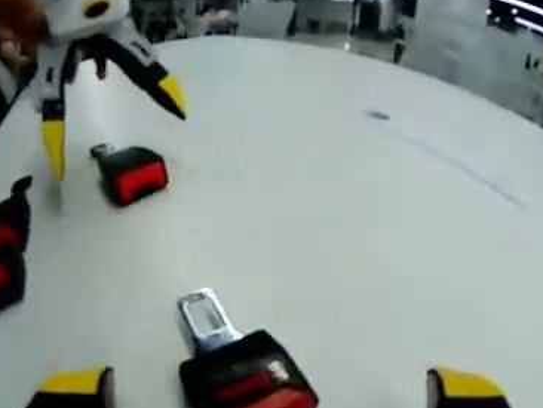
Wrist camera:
depth of the surface at [484, 346]
A) 104 millimeters
B) 145 millimeters
B

What depth does the camera see the surface at [24, 267] at?
A) 353 millimeters
B) 715 millimeters
C) 175 millimeters
C

How far does the camera sit from the surface at [407, 6]?
A) 2583 millimeters
B) 4151 millimeters
B

Which of the two, the surface at [316, 251] or the surface at [33, 368], is further from the camera?
A) the surface at [33, 368]
B) the surface at [316, 251]
B

Please compare the surface at [474, 112] and the surface at [46, 70] and say which is nearer to the camera.
A) the surface at [46, 70]
B) the surface at [474, 112]
A

